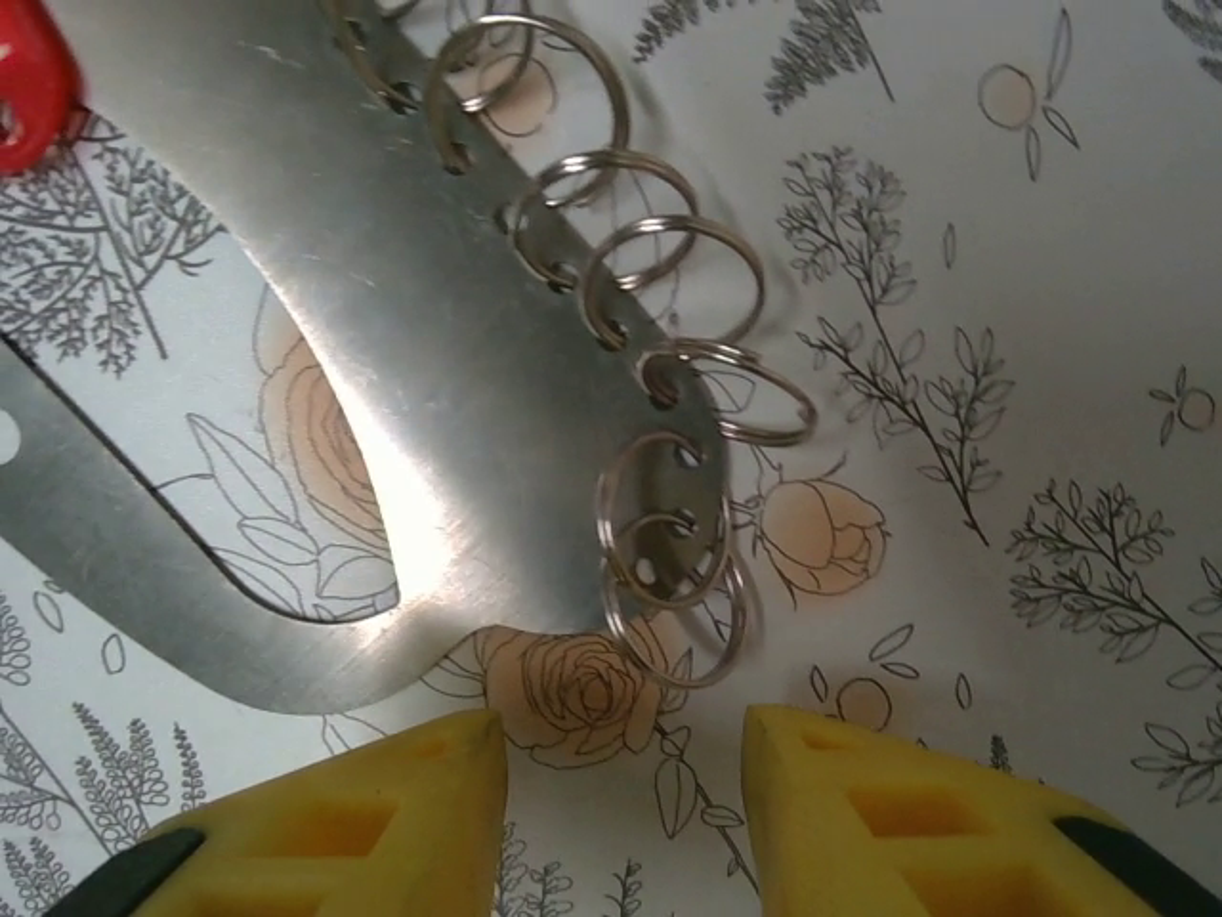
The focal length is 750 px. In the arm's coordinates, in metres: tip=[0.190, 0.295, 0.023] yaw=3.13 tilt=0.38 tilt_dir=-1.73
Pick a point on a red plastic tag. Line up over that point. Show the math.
Red plastic tag: pixel (41, 86)
Going straight down, the gripper lands at: (619, 704)
Error right in the image ≈ -0.072 m
Error up in the image ≈ 0.084 m
Image right, in the arm's axes = (cos(yaw), sin(yaw)) = (cos(3.13), sin(3.13)) = (-1.000, 0.012)
Image up, in the arm's axes = (-sin(yaw), cos(yaw)) = (-0.012, -1.000)
Move = error right · image right + error up · image up = -0.072 · (-1.000, 0.012) + 0.084 · (-0.012, -1.000) = (0.071, -0.085) m
Goal = tip + move = (0.190, 0.295) + (0.071, -0.085) = (0.261, 0.210) m
Length of the move = √(0.071² + (-0.085)²) = 0.111 m
Already lined up (within 0.02 m)? 0.111 ≥ 0.02, so no
